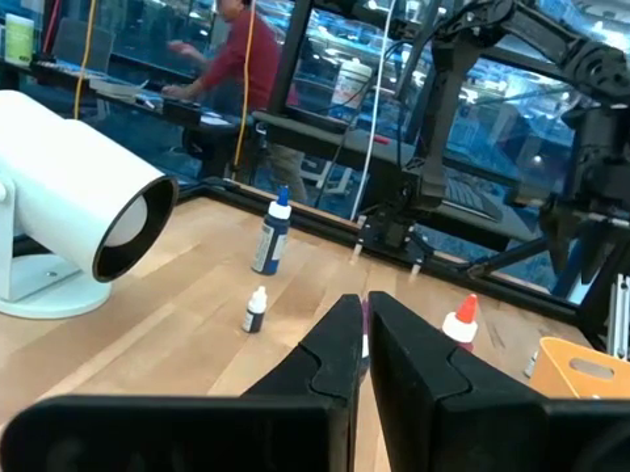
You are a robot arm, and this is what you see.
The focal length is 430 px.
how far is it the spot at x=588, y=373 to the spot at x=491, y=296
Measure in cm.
31.2

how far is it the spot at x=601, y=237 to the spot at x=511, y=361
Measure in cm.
18.6

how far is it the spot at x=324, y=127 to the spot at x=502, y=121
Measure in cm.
180.4

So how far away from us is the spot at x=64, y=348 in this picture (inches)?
13.3

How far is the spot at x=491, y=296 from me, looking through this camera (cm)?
74.5

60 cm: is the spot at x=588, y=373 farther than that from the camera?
No

